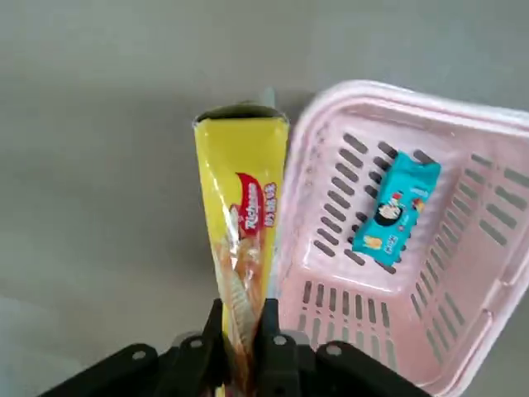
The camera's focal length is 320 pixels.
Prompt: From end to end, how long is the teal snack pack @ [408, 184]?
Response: approximately 120 mm

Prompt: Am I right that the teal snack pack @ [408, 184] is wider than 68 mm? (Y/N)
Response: N

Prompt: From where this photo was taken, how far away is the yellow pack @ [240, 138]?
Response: approximately 115 mm

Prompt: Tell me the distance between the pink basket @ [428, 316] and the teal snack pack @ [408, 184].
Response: approximately 148 mm

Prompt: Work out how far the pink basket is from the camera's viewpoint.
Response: approximately 352 mm

